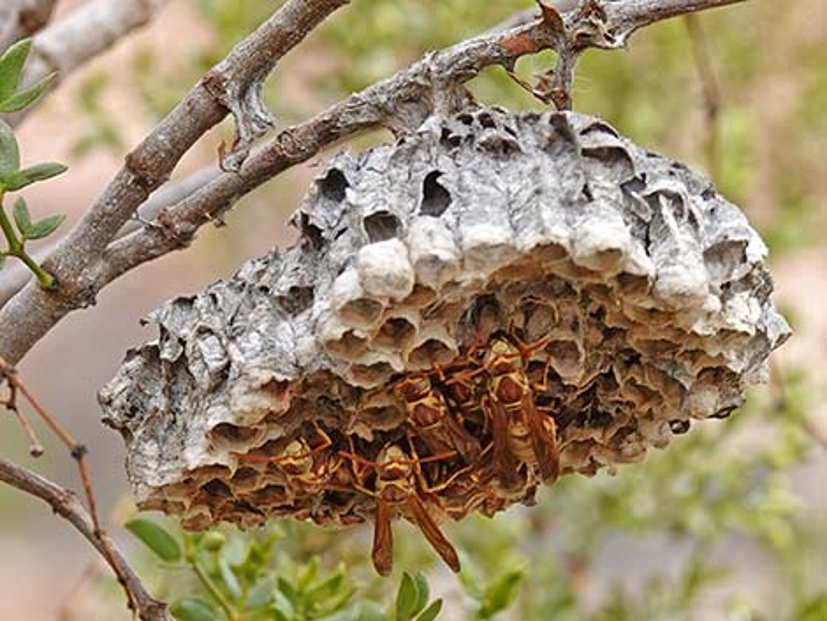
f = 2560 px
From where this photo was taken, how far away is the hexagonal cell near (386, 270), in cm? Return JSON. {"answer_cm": 35.9}
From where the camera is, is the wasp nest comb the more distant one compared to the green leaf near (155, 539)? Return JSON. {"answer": false}
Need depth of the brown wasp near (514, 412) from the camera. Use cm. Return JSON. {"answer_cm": 38.8}
